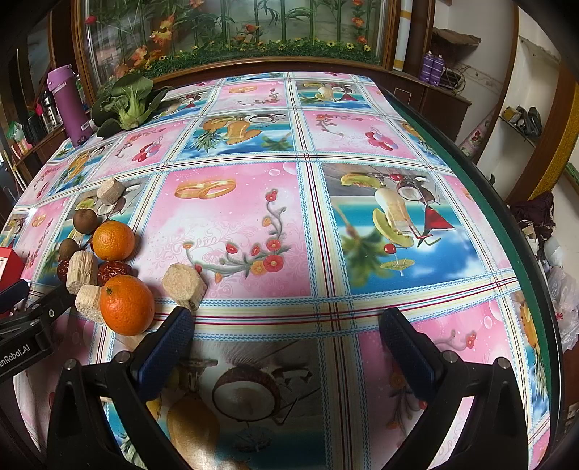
(1) Could you estimate how far the point at (x=358, y=308) is from the camera?
Solution: 0.112 m
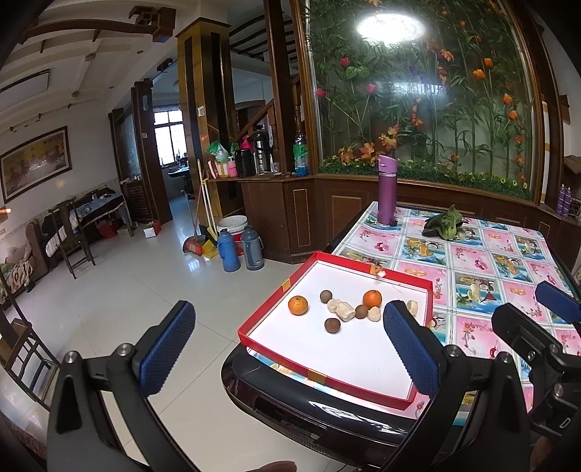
(2) Could you estimate how far the point at (x=387, y=234) is from the camera?
Solution: 0.599 m
